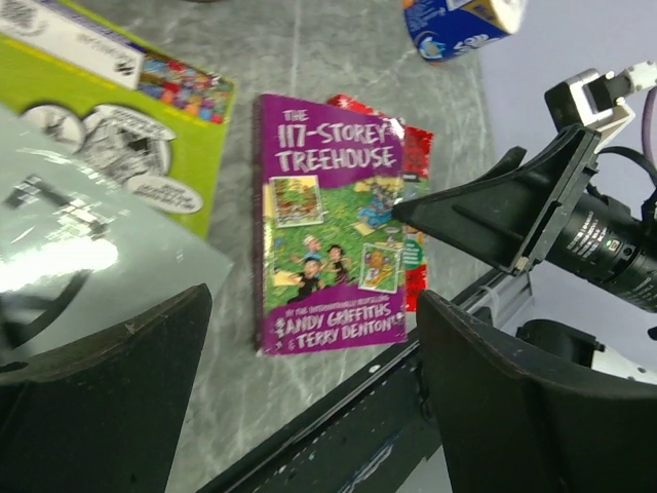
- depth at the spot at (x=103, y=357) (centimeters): 8.2
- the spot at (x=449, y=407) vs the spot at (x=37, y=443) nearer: spot at (x=37, y=443)
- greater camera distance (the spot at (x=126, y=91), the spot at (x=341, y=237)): spot at (x=341, y=237)
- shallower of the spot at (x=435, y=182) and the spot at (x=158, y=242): spot at (x=158, y=242)
